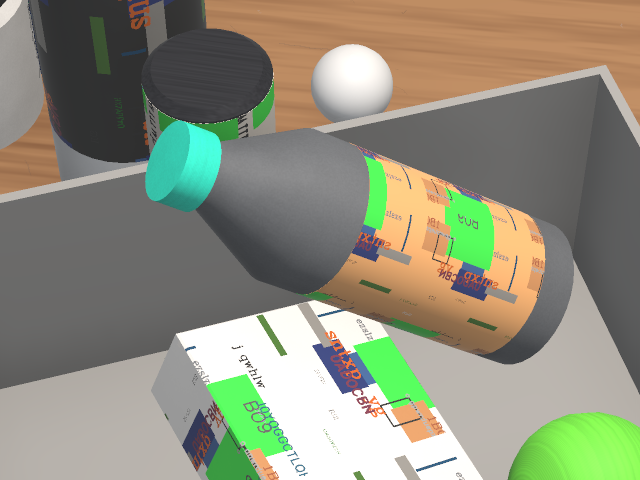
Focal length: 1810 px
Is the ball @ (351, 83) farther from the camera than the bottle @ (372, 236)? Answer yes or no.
yes
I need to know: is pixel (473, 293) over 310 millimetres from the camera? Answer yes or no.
yes
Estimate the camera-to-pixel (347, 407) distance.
Relative to the camera, pixel (347, 407) sits at a depth of 670 millimetres.
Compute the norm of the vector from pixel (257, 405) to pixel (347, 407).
Measured in 3D, the distance from pixel (257, 405) to pixel (347, 407) is 36 millimetres.
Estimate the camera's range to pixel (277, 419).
Pixel (277, 419) lies at roughly 655 millimetres from the camera.
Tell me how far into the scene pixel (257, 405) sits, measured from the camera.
The estimated depth of pixel (257, 405) from the camera is 656 millimetres.
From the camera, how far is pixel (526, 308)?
Pixel (526, 308) sits 690 millimetres from the camera.
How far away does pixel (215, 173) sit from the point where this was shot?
The camera is separated from pixel (215, 173) by 634 millimetres.
